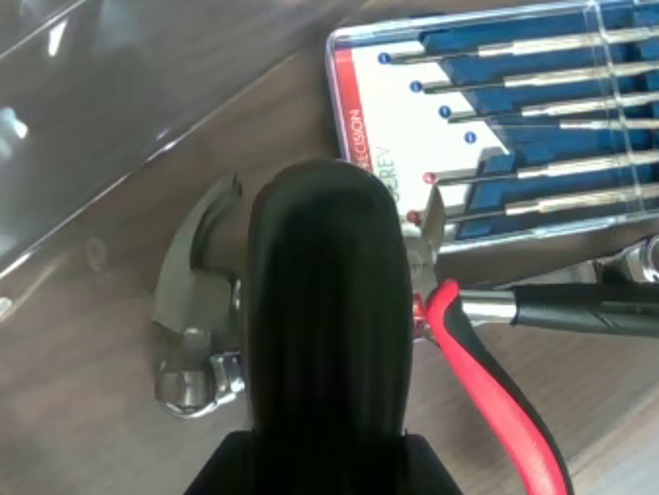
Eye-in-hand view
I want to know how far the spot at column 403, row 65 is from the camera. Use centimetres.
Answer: 20
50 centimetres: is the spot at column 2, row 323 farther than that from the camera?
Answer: No.
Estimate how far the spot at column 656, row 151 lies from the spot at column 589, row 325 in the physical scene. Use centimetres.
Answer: 6
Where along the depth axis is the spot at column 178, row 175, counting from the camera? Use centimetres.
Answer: 20
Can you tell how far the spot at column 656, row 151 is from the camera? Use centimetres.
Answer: 20
